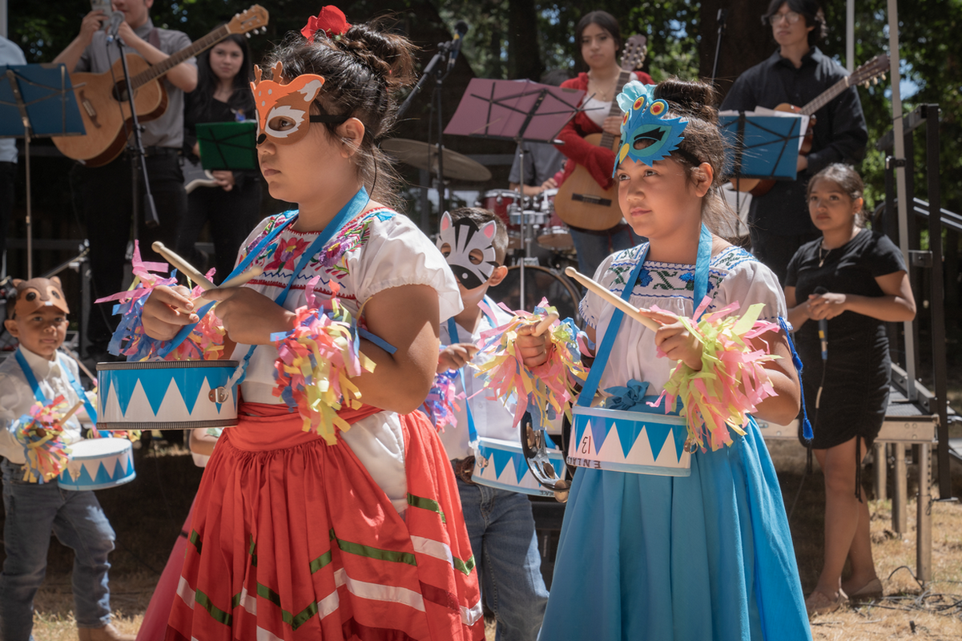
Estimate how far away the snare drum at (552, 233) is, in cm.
641.4
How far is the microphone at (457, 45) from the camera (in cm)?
531.6
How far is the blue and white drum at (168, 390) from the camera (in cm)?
162.0
